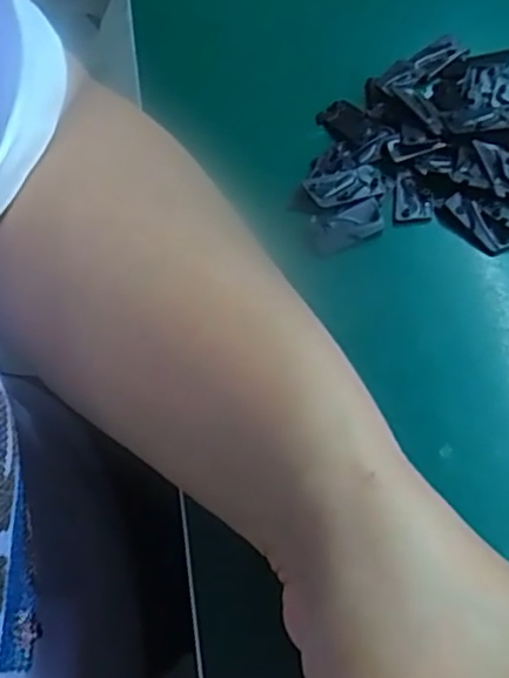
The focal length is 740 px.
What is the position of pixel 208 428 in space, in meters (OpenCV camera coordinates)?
(-0.014, 0.027, 0.222)

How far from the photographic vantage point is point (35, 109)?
0.831ft

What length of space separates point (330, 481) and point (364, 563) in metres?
0.022

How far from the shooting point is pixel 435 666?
6.38 inches

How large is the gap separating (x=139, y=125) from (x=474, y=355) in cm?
29.2

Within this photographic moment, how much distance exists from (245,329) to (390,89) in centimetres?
19.9

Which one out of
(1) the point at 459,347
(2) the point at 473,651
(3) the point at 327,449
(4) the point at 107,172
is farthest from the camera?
(1) the point at 459,347

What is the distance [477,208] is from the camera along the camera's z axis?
1.059ft

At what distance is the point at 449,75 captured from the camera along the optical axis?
0.370 metres

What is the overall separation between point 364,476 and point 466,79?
0.249 meters

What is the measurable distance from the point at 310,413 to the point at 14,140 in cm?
13.7

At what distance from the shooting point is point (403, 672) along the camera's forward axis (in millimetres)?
162

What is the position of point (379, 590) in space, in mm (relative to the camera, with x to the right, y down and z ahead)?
(29, 58, 170)

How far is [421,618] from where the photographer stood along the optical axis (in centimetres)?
16.6

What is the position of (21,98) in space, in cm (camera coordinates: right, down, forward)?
(-7.5, -7.8, 24.7)

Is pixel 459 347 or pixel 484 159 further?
pixel 459 347

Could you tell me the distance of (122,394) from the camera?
242 millimetres

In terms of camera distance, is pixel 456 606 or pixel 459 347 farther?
pixel 459 347

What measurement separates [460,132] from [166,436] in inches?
8.03

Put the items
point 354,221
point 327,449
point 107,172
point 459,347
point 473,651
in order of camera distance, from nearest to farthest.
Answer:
point 473,651 → point 327,449 → point 107,172 → point 354,221 → point 459,347

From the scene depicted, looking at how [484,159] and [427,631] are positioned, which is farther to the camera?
[484,159]

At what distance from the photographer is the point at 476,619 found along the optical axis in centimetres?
16.8

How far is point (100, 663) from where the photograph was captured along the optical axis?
348 millimetres
